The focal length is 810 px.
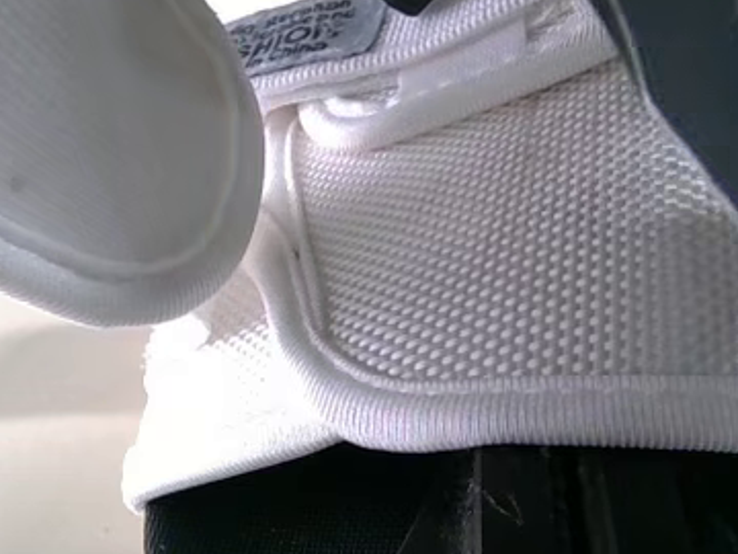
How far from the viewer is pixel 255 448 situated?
0.094 m

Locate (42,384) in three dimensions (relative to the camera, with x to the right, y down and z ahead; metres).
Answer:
(-0.074, 0.025, 0.192)

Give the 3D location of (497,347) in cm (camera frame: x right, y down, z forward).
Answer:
(1.2, 0.7, 7.7)

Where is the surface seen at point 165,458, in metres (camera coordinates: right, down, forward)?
(-0.028, 0.025, 0.113)

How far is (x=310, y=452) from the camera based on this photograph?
92 millimetres

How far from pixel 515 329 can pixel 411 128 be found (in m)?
0.051

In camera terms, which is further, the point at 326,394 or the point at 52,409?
the point at 52,409

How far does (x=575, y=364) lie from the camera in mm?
72

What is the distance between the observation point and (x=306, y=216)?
11.1 centimetres

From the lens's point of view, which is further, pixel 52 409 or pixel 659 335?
pixel 52 409

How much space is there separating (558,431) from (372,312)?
28 mm

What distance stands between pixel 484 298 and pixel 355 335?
0.015 metres

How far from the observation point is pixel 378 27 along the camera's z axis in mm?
130

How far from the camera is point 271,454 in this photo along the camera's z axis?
0.304ft

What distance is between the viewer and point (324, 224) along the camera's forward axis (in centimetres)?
10.5

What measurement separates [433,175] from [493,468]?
0.045 metres

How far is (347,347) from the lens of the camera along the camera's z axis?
0.087 m

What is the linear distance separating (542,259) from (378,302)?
0.019 m

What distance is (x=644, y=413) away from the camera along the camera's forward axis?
6.8cm

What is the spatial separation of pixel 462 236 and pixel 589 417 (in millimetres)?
29
